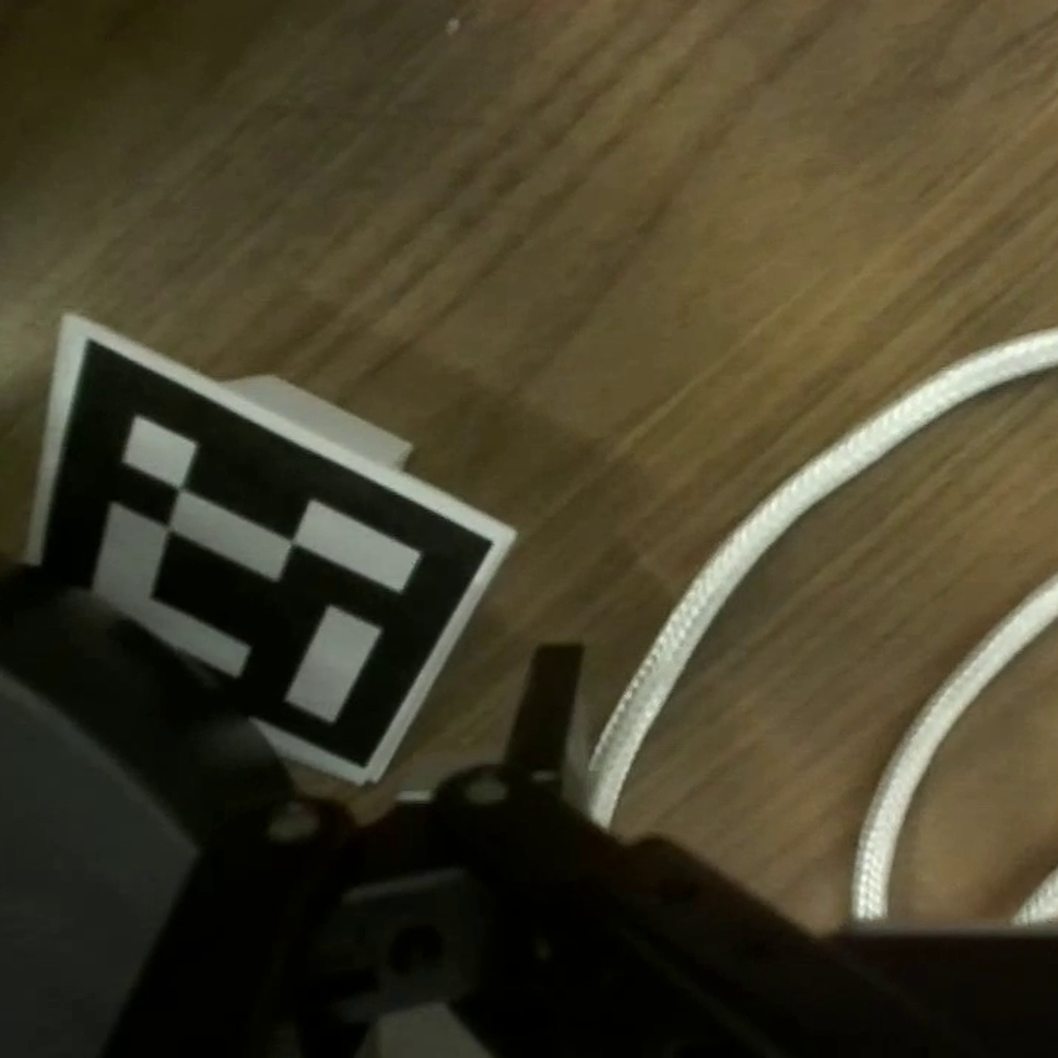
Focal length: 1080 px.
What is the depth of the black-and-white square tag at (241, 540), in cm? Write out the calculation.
True size ≈ 6.6 cm
Opposite edges: (48, 432), (445, 655)
Apparent size = √((445 − 48)² + (655 − 432)²) = 455 px
Depth = focal length × true size ÷ apparent size = 1080 × 6.6 ÷ 455 = 15.7 cm
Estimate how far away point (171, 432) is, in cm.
15.3
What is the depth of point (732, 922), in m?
0.088
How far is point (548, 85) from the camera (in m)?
0.170
